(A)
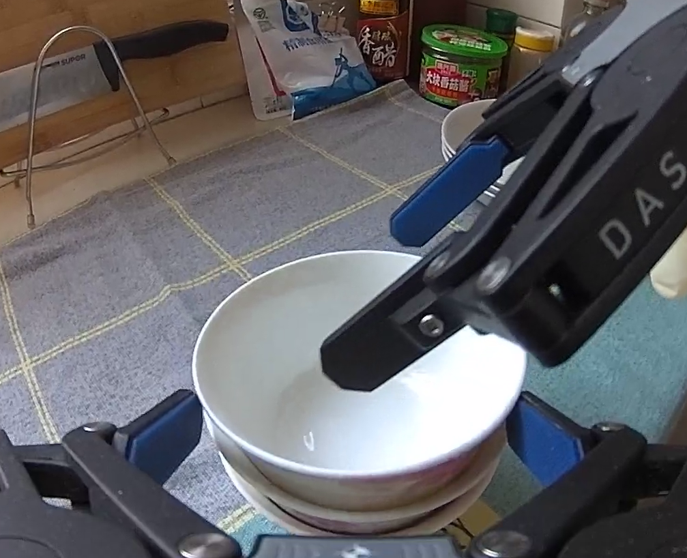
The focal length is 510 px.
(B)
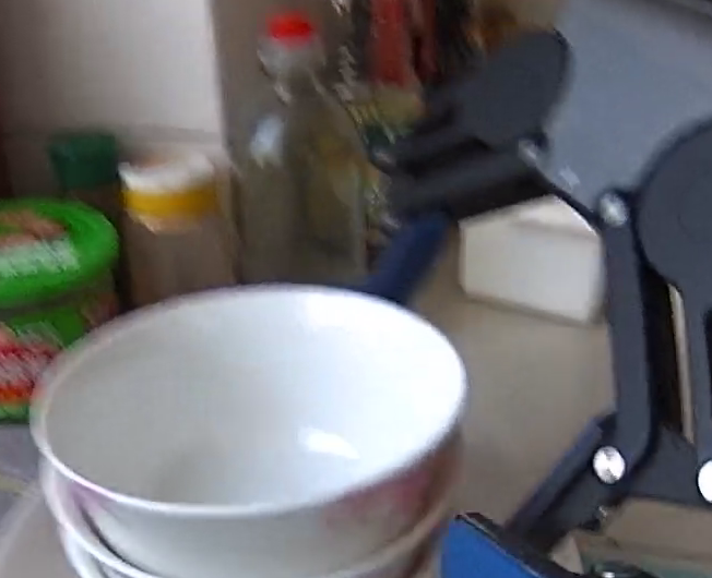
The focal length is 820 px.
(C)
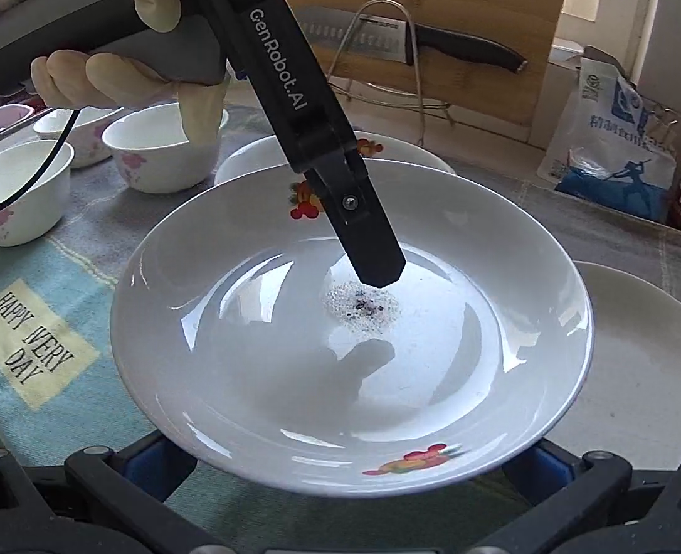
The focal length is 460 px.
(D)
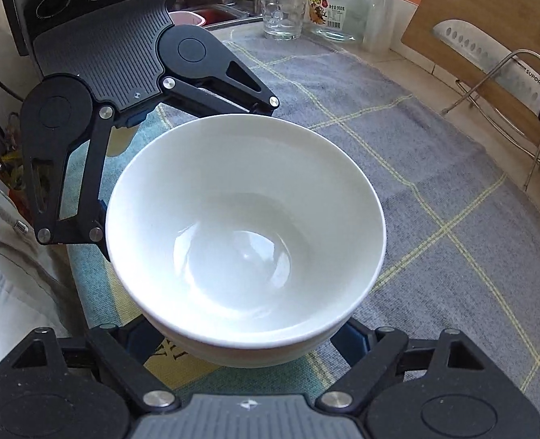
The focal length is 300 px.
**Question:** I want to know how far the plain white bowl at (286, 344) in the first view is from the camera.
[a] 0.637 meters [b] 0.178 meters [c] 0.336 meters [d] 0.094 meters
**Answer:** [b]

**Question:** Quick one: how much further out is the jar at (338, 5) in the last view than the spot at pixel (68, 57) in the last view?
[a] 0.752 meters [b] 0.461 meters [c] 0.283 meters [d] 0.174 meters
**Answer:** [c]

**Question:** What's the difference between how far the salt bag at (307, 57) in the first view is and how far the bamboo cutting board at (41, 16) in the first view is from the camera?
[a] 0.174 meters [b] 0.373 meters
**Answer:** [a]

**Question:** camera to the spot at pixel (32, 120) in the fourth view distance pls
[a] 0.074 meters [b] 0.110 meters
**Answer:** [b]

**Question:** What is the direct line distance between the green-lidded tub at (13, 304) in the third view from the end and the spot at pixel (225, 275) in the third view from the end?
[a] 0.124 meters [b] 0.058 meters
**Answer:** [a]

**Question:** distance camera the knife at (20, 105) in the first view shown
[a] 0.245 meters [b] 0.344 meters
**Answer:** [b]

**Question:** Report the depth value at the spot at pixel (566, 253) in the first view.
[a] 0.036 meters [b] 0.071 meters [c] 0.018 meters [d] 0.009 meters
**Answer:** [b]

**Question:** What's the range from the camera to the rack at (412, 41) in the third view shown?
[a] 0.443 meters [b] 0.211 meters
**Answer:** [a]

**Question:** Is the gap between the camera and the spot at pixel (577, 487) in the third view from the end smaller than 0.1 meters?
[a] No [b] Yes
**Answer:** [a]

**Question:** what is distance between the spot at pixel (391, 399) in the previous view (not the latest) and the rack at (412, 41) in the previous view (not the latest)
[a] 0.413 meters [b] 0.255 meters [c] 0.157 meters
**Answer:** [a]

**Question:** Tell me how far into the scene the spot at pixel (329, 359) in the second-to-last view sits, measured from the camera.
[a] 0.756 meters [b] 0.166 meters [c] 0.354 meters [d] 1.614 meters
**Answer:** [b]

